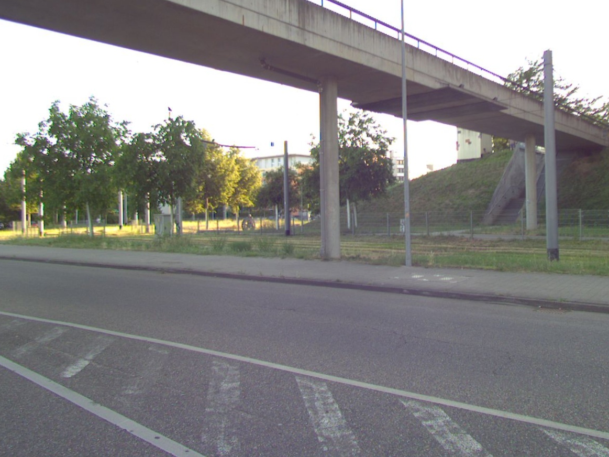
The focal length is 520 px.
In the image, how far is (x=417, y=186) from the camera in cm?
4500

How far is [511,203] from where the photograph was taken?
39.9 metres

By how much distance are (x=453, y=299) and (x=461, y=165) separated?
38277 mm

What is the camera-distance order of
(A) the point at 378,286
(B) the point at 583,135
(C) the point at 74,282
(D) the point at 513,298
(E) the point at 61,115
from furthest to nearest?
(B) the point at 583,135 → (E) the point at 61,115 → (C) the point at 74,282 → (A) the point at 378,286 → (D) the point at 513,298

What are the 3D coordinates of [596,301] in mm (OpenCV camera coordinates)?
(4911, 1190, 8498)

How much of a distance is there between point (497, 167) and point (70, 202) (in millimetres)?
31032

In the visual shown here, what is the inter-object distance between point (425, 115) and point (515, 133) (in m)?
9.09

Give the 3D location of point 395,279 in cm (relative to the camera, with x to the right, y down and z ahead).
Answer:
(209, 113, 1194)

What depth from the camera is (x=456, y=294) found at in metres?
9.86

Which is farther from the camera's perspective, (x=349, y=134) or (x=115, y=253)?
(x=349, y=134)

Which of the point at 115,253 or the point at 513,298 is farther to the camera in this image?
the point at 115,253

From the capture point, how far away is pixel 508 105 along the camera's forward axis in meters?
23.9

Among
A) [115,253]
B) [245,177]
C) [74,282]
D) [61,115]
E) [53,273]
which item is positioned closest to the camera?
[74,282]

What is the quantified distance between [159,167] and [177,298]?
46.6 feet

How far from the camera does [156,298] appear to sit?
1014cm

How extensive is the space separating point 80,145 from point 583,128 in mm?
30424

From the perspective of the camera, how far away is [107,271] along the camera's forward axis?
1631 centimetres

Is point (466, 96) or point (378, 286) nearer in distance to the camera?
point (378, 286)

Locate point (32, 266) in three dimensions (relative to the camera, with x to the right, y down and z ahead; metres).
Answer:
(-9.18, 1.23, 18.48)

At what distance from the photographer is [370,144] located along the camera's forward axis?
37216 mm

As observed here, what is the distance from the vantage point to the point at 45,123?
28.2 metres

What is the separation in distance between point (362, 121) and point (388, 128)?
238cm

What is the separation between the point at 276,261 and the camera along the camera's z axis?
55.3 feet
